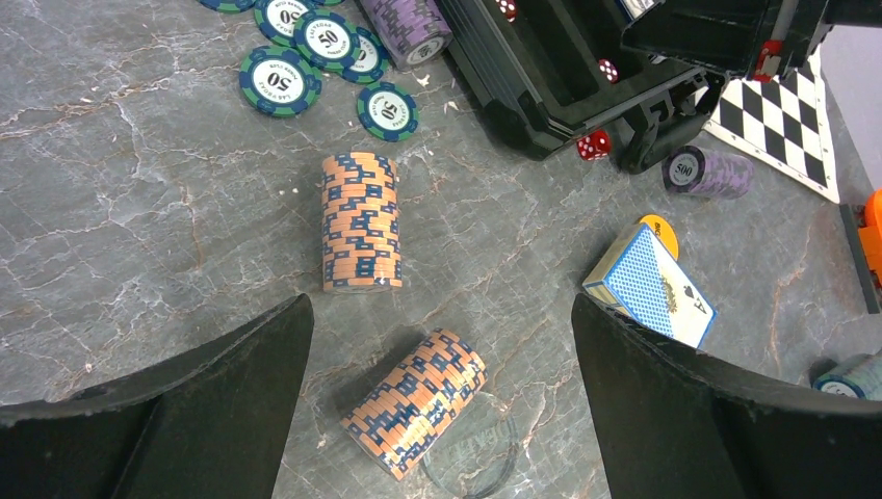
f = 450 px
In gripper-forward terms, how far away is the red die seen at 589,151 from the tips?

195 mm

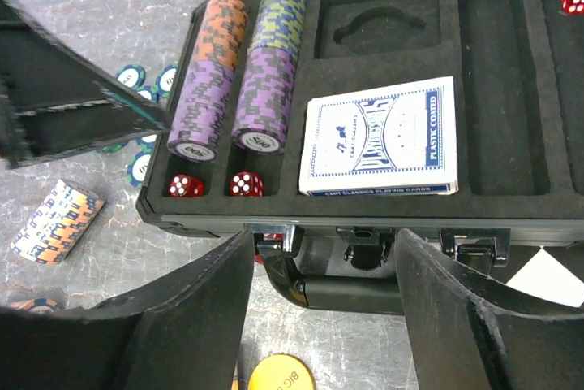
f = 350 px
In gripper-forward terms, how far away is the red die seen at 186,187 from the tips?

82 mm

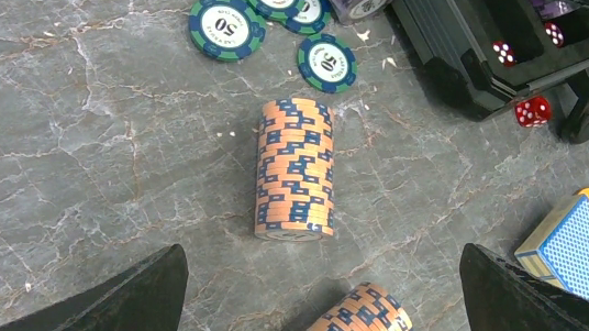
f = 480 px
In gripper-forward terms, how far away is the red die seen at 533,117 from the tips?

185 mm

